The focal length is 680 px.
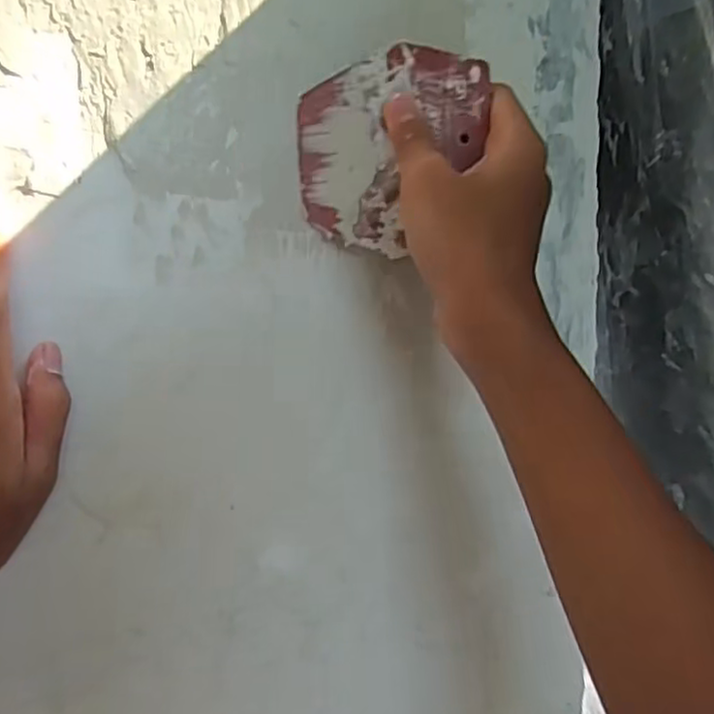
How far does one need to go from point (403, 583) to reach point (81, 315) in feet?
0.77

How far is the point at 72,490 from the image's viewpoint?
1.029ft

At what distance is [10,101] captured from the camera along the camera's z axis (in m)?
0.28

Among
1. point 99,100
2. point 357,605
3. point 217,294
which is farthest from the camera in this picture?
point 357,605

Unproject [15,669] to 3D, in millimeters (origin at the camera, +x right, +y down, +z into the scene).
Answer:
(-160, 147, 308)

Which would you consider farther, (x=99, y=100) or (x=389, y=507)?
(x=389, y=507)

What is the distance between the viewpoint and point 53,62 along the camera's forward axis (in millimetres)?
290

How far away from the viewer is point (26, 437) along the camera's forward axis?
0.914 feet

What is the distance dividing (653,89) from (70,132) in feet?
1.09

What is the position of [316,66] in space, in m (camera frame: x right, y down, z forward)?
(-0.021, -0.146, 0.340)

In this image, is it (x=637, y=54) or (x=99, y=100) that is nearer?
(x=99, y=100)

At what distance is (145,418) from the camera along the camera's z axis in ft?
1.08

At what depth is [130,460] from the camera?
12.85 inches

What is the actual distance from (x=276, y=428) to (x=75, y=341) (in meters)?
0.11

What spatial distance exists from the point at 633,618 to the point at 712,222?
0.840 ft

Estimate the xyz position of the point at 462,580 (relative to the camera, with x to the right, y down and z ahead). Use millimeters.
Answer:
(64, 137, 416)

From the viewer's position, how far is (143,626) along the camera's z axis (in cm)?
33.4

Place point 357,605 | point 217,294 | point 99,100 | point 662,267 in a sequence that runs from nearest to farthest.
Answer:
point 99,100 < point 217,294 < point 357,605 < point 662,267

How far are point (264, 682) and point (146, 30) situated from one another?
0.34m

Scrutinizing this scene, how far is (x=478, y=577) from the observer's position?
41.9cm

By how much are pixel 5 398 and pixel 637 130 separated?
392 mm

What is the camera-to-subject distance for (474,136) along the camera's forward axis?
12.96 inches
